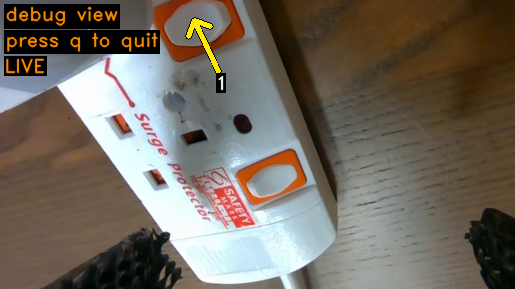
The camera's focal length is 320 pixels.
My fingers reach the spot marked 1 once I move 3.0 cm to the left, 6.3 cm up and 1.8 cm forward.
